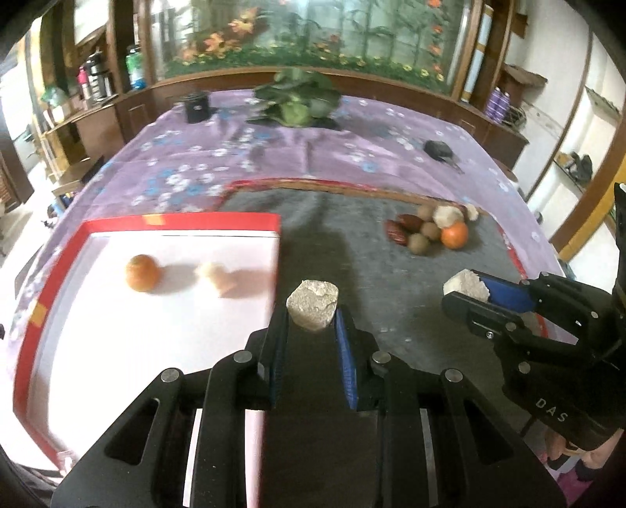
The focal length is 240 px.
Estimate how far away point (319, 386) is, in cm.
15.0
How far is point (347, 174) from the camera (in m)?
0.310
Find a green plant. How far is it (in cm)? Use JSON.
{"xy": [297, 102], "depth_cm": 35.7}
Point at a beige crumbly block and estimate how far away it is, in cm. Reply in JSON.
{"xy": [312, 304], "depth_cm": 11.8}
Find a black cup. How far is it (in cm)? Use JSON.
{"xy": [197, 106], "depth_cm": 39.8}
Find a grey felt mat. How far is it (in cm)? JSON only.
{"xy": [351, 251], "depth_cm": 23.1}
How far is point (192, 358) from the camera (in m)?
0.146
